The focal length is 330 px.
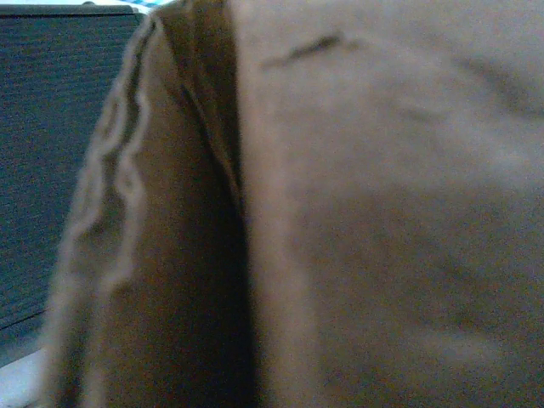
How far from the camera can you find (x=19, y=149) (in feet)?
0.592

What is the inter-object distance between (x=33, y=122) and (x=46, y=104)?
0.014 metres

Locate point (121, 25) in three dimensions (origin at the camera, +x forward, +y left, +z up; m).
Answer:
(0.232, 0.103, 0.126)

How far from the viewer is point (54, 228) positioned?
0.176 metres

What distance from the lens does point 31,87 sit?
0.635 feet

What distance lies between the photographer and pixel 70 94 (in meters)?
0.202

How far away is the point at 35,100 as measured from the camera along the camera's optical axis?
7.57 inches

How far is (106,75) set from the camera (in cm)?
21.6

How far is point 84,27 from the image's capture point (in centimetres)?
22.0

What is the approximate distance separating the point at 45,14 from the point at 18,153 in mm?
99

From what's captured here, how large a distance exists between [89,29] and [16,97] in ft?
0.228

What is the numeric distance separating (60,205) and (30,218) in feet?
0.050

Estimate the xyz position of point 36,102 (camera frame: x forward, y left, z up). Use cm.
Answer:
(19.2, 13.4, 6.0)

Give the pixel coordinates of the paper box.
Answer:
(382, 212)

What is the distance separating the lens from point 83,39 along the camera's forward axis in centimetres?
21.7
